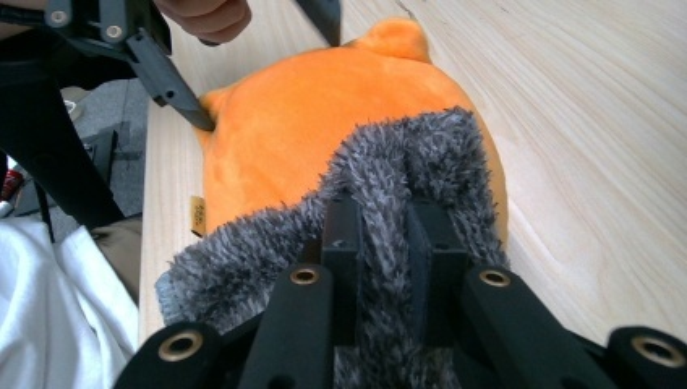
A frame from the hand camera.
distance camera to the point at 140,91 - 1508 millimeters
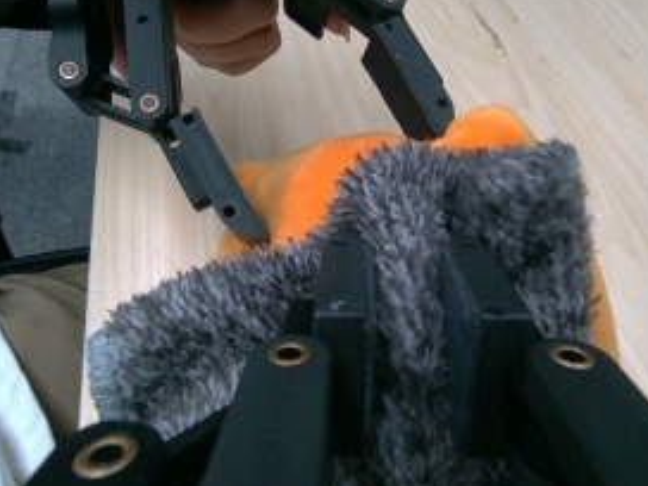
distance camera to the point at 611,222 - 258 millimeters
